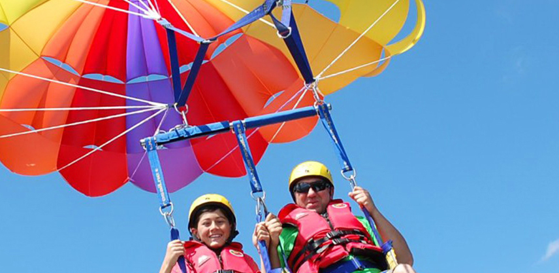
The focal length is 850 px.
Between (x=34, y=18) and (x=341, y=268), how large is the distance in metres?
3.31

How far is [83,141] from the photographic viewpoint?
7.12 metres

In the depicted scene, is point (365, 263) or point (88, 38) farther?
point (88, 38)

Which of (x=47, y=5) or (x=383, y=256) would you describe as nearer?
(x=383, y=256)

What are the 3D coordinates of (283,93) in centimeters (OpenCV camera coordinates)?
(3, -37, 724)

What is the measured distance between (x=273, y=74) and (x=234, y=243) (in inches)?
86.7

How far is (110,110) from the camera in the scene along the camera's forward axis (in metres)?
7.12

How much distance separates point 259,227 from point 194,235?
0.82 meters

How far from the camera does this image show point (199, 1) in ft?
22.5

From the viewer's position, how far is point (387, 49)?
22.7ft

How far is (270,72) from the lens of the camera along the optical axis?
23.5ft

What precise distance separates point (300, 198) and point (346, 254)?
0.67m

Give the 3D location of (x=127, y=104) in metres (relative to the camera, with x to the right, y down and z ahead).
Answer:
(-1.30, -0.27, 7.22)

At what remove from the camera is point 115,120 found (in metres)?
7.27

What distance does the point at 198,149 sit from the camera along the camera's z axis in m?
7.47

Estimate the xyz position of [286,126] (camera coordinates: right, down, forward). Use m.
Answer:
(0.06, -0.09, 7.47)

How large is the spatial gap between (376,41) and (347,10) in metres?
0.37

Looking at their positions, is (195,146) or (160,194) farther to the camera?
(195,146)

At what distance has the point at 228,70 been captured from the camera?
7.15m

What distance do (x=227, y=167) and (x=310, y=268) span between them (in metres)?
2.83

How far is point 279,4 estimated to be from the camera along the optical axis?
5.03 meters
